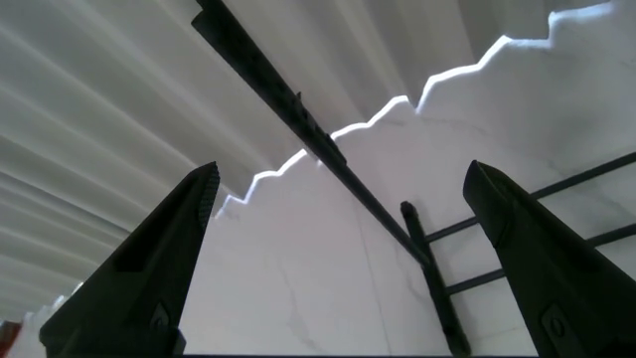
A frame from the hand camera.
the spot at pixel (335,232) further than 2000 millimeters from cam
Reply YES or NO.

NO.

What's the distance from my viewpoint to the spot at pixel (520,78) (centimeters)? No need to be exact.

Approx. 98 centimeters.

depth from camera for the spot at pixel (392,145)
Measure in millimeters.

Approx. 1092 millimeters.

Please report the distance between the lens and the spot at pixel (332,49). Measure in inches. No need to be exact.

Approx. 39 inches.

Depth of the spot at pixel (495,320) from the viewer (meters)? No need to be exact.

Approx. 0.67 meters.

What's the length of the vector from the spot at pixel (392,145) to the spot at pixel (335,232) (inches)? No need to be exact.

Approx. 14 inches.

